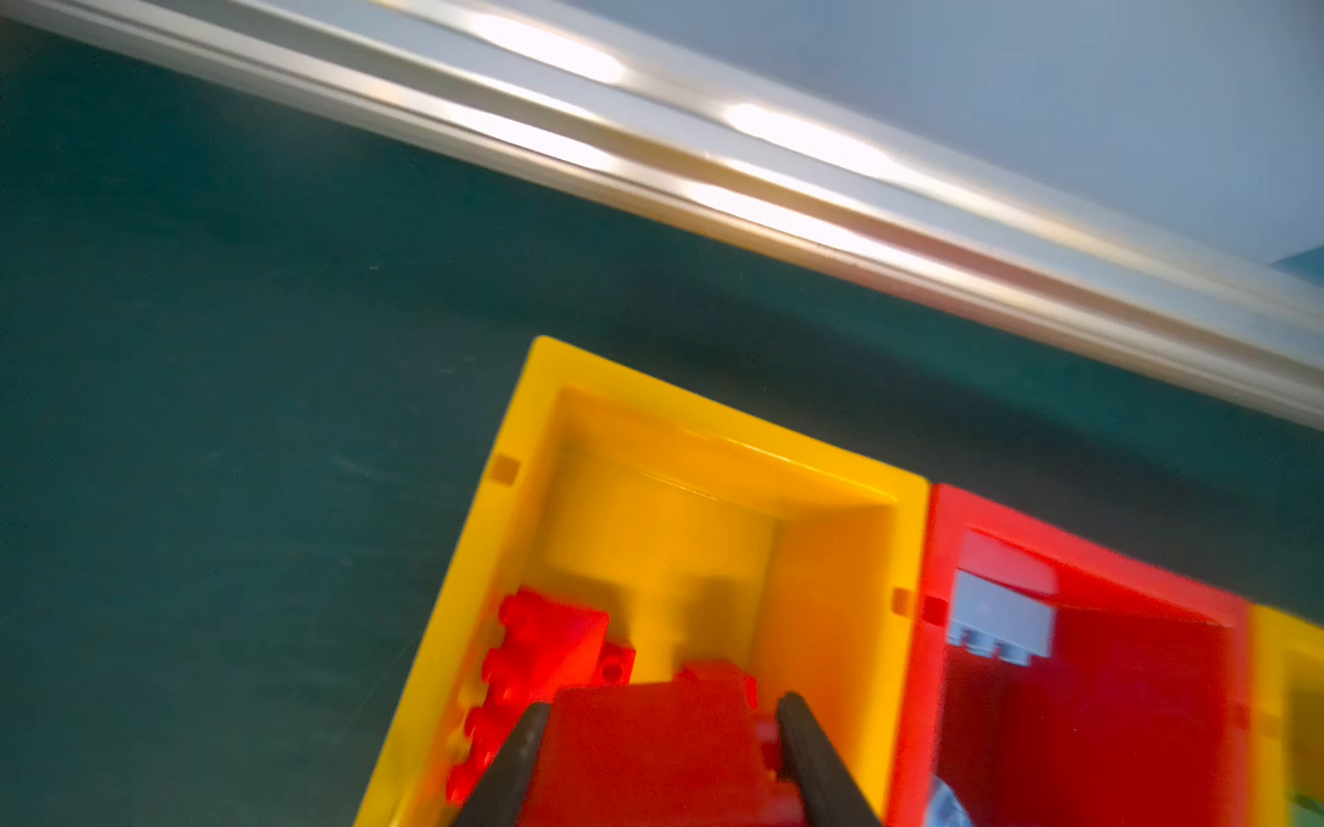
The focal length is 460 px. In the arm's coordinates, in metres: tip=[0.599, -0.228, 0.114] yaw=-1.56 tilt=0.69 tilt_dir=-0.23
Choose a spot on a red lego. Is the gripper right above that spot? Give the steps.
Red lego: pixel (645, 752)
Spot straight below the gripper: (649, 712)
Gap right in the picture ≈ -0.005 m
Gap up in the picture ≈ 0.001 m
Picture right, in the arm's axes = (cos(yaw), sin(yaw)) = (cos(-1.56), sin(-1.56)) = (0.011, -1.000)
Picture up, in the arm's axes = (-sin(yaw), cos(yaw)) = (1.000, 0.011)
Move = gap right · picture right + gap up · picture up = -0.005 · (0.011, -1.000) + 0.001 · (1.000, 0.011) = (0.001, 0.005) m
New position = tip + move = (0.599, -0.228) + (0.001, 0.005) = (0.600, -0.223) m
Distance to move = √(0.001² + 0.005²) = 0.005 m
Lined up (within 0.02 m)? 0.005 < 0.02, so yes
